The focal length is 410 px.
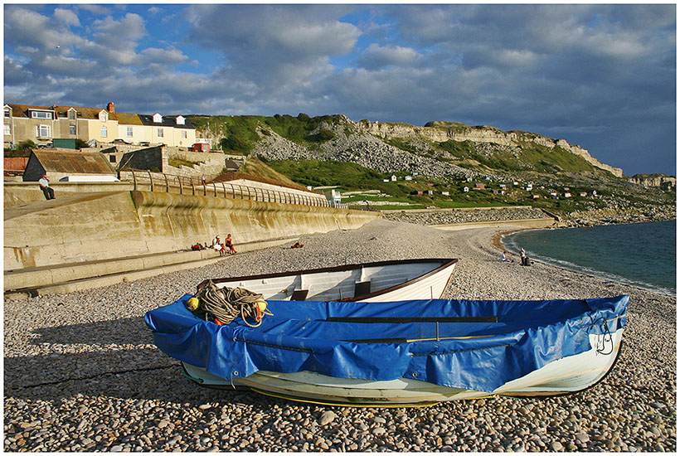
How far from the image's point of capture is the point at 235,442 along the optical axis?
217 inches

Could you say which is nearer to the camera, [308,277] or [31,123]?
[308,277]

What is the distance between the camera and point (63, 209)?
52.8ft

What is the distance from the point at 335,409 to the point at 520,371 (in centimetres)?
286

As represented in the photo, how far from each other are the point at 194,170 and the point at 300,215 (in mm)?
11980

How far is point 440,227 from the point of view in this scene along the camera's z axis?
191 ft

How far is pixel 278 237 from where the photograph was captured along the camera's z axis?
29656mm

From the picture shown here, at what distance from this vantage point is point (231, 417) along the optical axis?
20.3ft

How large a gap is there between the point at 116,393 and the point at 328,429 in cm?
369

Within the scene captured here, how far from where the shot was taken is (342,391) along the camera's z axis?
608 cm

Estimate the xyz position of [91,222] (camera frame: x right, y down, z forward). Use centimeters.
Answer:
(-1042, -23, 1702)

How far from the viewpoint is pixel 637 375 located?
829 centimetres

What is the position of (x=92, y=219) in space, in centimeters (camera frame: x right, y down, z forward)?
(-1043, -37, 1708)

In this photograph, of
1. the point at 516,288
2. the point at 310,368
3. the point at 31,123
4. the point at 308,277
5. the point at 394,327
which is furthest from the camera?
the point at 31,123

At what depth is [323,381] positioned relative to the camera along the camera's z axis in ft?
20.0

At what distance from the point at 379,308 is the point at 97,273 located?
12013mm

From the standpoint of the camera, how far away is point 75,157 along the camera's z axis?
26.7 meters

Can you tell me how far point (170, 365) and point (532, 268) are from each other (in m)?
23.9

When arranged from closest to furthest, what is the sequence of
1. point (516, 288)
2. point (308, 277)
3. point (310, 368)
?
point (310, 368)
point (308, 277)
point (516, 288)

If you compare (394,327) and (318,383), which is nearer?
(318,383)

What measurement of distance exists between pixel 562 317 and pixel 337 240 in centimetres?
2234

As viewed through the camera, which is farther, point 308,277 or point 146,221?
point 146,221

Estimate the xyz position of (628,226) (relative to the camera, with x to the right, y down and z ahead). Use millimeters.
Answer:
(50242, -217, 70688)
